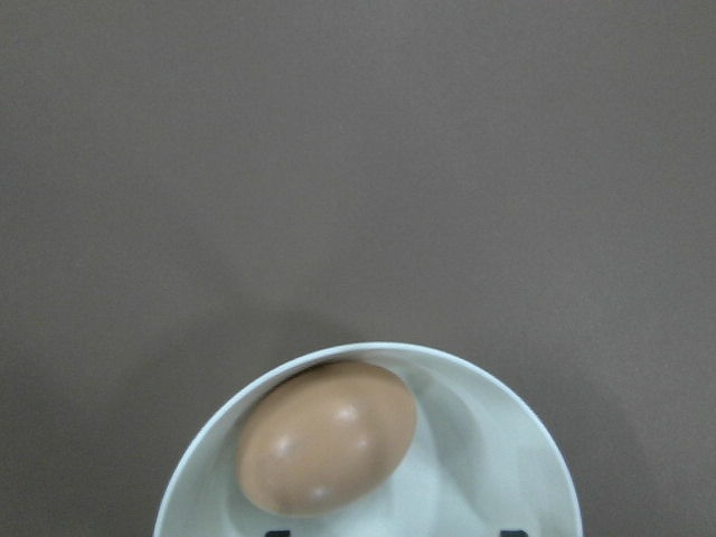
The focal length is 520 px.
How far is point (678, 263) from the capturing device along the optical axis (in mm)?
207

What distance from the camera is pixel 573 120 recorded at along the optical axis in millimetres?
203

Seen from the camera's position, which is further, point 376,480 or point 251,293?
point 251,293

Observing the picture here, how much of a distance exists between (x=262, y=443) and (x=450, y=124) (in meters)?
0.131

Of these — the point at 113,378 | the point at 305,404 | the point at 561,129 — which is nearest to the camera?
the point at 305,404

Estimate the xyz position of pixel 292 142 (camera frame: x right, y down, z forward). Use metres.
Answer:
(-0.024, -0.047, 0.191)

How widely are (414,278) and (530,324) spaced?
0.160ft

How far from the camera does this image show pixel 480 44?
20.0 centimetres

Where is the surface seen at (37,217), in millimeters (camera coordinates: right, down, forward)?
(-111, -19, 180)

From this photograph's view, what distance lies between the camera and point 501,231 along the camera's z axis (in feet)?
0.653

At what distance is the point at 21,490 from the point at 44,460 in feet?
0.041

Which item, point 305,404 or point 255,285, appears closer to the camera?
point 305,404

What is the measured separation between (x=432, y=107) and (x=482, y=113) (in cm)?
2.0

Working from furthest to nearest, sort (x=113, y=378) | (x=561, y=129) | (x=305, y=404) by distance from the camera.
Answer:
(x=561, y=129) → (x=113, y=378) → (x=305, y=404)

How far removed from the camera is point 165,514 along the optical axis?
0.136 meters

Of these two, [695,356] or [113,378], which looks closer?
[113,378]

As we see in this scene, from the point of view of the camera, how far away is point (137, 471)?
18.2 centimetres

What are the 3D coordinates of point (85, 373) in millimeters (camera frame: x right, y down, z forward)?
(-95, 35, 181)

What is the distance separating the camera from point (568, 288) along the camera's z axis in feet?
0.661

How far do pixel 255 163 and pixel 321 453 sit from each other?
10.3 cm

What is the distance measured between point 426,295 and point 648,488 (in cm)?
11.6

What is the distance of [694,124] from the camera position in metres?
0.209

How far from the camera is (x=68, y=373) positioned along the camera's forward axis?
0.180 metres
